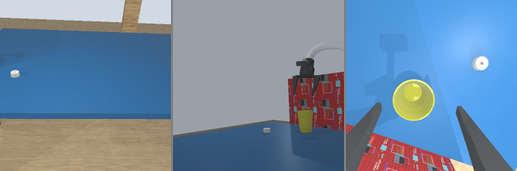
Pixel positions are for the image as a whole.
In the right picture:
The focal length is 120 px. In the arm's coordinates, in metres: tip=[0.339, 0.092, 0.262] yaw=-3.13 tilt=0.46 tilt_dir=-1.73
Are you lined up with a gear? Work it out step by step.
Gear: pixel (480, 63)
Spot straight below the gripper: (414, 89)
Offset right in the picture ~ 0.175 m
Offset up in the picture ~ 0.078 m
Picture right, in the arm's axes = (cos(yaw), sin(yaw)) = (cos(-3.13), sin(-3.13)) = (-1.000, -0.012)
Picture up, in the arm's axes = (-sin(yaw), cos(yaw)) = (0.012, -1.000)
Move = offset right * picture right + offset up * picture up = 0.175 * (-1.000, -0.012) + 0.078 * (0.012, -1.000) = (-0.174, -0.080) m
New position = tip + move = (0.339, 0.092) + (-0.174, -0.080) = (0.165, 0.012) m
Length of the move = sqrt((-0.174)**2 + (-0.080)**2) = 0.192 m
Lined up (within 0.02 m)? 0.192 >= 0.02, so no
